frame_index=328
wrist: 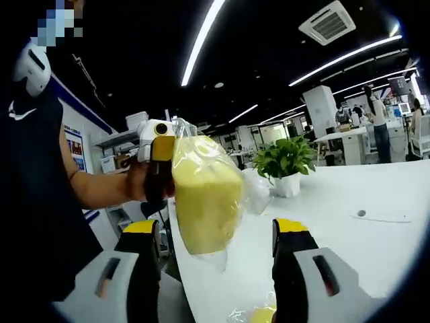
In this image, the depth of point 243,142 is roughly 19.8 feet.
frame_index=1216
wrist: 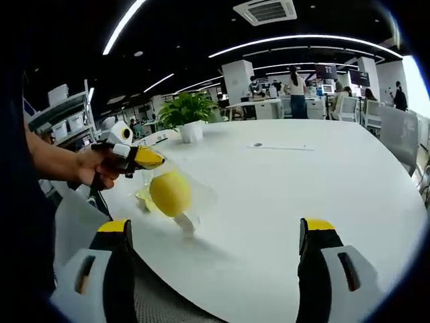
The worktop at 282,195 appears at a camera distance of 1.0 feet.
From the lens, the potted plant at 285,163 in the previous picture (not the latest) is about 1.9 feet away.
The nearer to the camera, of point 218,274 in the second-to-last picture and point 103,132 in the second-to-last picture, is point 218,274 in the second-to-last picture.
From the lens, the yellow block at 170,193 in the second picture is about 0.7 feet away.
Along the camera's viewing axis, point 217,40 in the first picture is 5.8 feet out.
